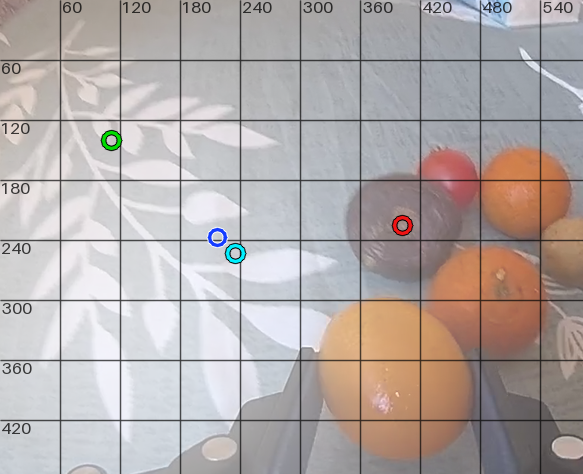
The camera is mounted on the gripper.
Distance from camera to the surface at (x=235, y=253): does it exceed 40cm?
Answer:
no
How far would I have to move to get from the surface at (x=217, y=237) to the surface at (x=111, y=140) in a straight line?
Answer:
10.2cm
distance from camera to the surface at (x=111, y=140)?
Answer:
24.0cm
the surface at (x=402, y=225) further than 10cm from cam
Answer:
yes
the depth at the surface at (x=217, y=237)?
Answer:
18.9cm
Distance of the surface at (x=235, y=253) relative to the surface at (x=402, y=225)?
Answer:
6.6cm
